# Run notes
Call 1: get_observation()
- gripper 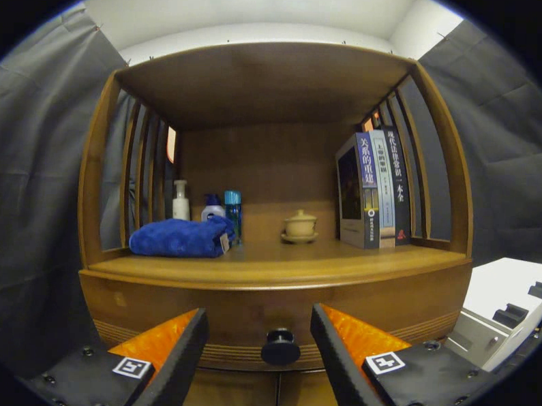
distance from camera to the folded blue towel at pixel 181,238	33.9 cm.
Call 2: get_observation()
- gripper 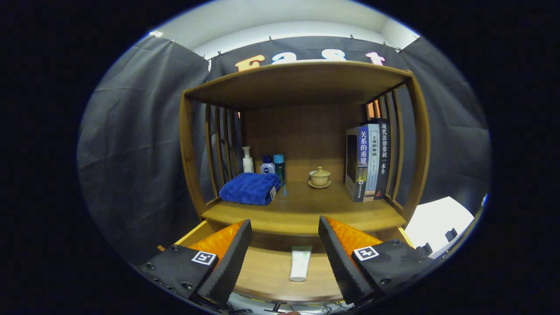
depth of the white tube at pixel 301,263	25.9 cm.
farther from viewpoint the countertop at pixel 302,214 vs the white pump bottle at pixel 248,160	The white pump bottle.
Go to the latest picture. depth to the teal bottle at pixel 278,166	56.7 cm.
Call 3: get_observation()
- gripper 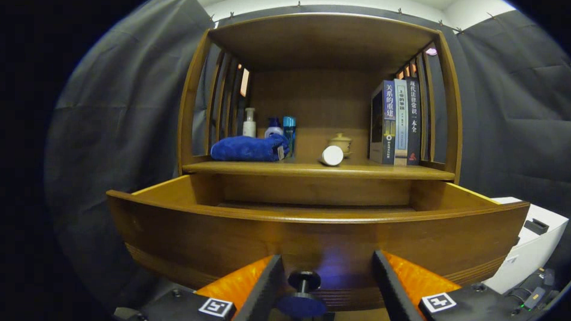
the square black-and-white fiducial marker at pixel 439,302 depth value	4.3 cm.
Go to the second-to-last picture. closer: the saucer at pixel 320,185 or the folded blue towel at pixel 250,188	The folded blue towel.
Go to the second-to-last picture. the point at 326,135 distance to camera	55.9 cm.
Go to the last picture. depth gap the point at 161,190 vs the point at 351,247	15.2 cm.
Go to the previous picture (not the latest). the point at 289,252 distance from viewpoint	31.1 cm.
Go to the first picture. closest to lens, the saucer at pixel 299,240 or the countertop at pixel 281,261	The countertop.
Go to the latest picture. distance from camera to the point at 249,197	50.8 cm.
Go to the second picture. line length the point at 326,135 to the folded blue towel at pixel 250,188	37.6 cm.
